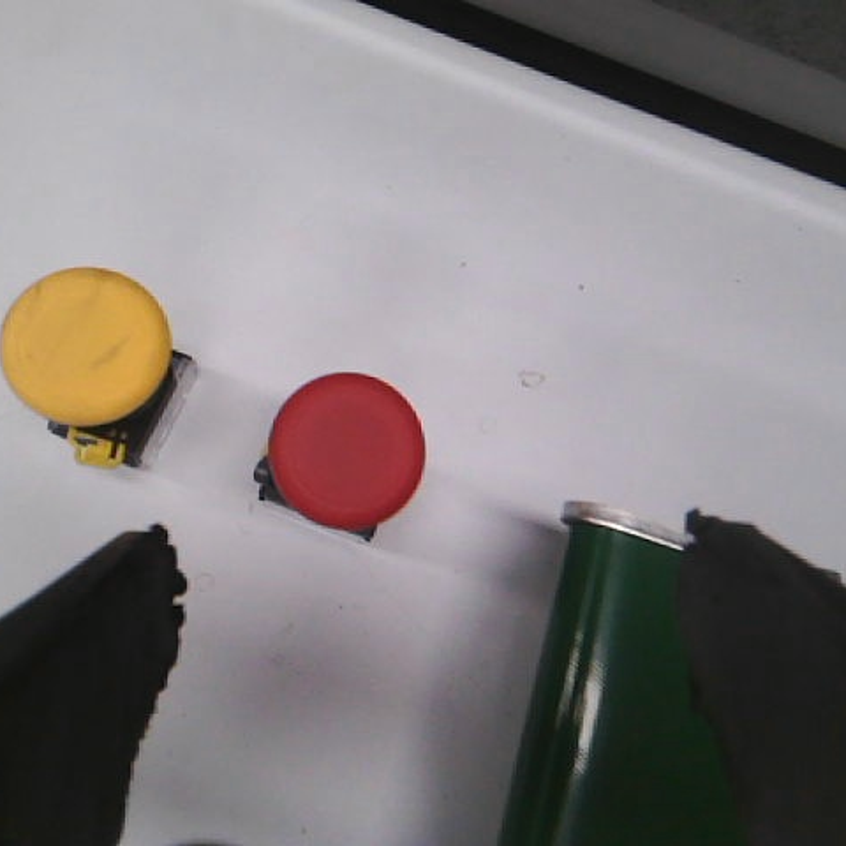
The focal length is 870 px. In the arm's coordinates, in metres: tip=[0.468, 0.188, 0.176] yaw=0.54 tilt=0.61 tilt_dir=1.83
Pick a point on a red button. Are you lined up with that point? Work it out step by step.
Red button: pixel (344, 450)
Spot straight below the gripper: (306, 603)
Offset right in the image ~ 0.000 m
Offset up in the image ~ 0.039 m
Image right, in the arm's axes = (cos(yaw), sin(yaw)) = (cos(0.54), sin(0.54)) = (0.858, 0.514)
Image up, in the arm's axes = (-sin(yaw), cos(yaw)) = (-0.514, 0.858)
Move = offset right * image right + offset up * image up = 0.000 * (0.858, 0.514) + 0.039 * (-0.514, 0.858) = (-0.020, 0.033) m
New position = tip + move = (0.468, 0.188) + (-0.020, 0.033) = (0.448, 0.221) m
Length of the move = sqrt((-0.020)**2 + 0.033**2) = 0.039 m
Lined up (within 0.02 m)? 0.039 >= 0.02, so no
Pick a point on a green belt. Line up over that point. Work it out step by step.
Green belt: pixel (612, 688)
Spot straight below the gripper: (306, 603)
Offset right in the image ~ 0.070 m
Offset up in the image ~ -0.016 m
Image right, in the arm's axes = (cos(yaw), sin(yaw)) = (cos(0.54), sin(0.54)) = (0.858, 0.514)
Image up, in the arm's axes = (-sin(yaw), cos(yaw)) = (-0.514, 0.858)
Move = offset right * image right + offset up * image up = 0.070 * (0.858, 0.514) + (-0.016) * (-0.514, 0.858) = (0.068, 0.022) m
New position = tip + move = (0.468, 0.188) + (0.068, 0.022) = (0.536, 0.210) m
Length of the move = sqrt(0.068**2 + 0.022**2) = 0.071 m
Lined up already (within 0.02 m)? 0.071 >= 0.02, so no
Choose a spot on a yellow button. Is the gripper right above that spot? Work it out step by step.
Yellow button: pixel (89, 344)
Spot straight below the gripper: (306, 603)
Offset right in the image ~ -0.062 m
Offset up in the image ~ 0.060 m
Image right, in the arm's axes = (cos(yaw), sin(yaw)) = (cos(0.54), sin(0.54)) = (0.858, 0.514)
Image up, in the arm's axes = (-sin(yaw), cos(yaw)) = (-0.514, 0.858)
Move = offset right * image right + offset up * image up = -0.062 * (0.858, 0.514) + 0.060 * (-0.514, 0.858) = (-0.084, 0.020) m
New position = tip + move = (0.468, 0.188) + (-0.084, 0.020) = (0.384, 0.208) m
Length of the move = sqrt((-0.084)**2 + 0.020**2) = 0.086 m
Lined up (within 0.02 m)? 0.086 >= 0.02, so no
